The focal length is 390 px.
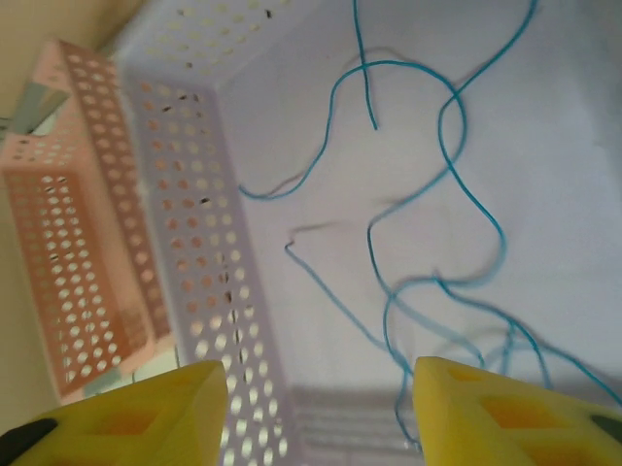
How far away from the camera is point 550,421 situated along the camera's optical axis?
0.208 feet

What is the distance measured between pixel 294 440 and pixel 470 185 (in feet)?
0.729

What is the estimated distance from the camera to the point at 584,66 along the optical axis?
17.4cm

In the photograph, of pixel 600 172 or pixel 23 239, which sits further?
pixel 23 239

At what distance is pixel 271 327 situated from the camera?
0.303 meters

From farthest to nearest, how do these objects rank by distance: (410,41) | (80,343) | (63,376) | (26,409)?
(26,409)
(80,343)
(63,376)
(410,41)

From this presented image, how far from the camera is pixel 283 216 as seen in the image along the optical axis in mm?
292

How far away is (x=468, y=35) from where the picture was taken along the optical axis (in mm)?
203

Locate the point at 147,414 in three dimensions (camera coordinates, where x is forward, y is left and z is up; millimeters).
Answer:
(69, 30, -32)

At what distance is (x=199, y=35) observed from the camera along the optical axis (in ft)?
0.868

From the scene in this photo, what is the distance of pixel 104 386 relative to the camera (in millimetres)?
322

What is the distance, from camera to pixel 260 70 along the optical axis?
29.3cm

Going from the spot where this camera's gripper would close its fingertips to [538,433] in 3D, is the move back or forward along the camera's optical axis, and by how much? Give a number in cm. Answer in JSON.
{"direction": "back", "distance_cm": 3.4}

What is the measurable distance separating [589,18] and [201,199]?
0.250m

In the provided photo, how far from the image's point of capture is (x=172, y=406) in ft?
0.224

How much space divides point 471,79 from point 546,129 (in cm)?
4.6

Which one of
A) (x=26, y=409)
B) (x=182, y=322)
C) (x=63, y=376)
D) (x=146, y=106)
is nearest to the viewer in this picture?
(x=182, y=322)

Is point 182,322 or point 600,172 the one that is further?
point 182,322

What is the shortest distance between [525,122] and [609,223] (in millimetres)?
61

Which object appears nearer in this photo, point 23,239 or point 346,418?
point 346,418

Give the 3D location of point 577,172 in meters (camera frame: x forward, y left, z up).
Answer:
(0.179, -0.126, 0.031)

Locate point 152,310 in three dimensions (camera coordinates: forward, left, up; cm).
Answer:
(27.4, 11.3, -5.2)

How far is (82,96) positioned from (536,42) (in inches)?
12.94

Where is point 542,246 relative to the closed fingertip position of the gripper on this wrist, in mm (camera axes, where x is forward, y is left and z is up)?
(98, -114, 30)

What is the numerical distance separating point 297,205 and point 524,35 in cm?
16.7

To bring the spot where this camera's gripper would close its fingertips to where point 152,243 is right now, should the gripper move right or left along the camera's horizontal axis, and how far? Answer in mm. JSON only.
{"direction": "left", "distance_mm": 109}

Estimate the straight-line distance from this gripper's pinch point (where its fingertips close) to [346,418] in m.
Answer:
0.202
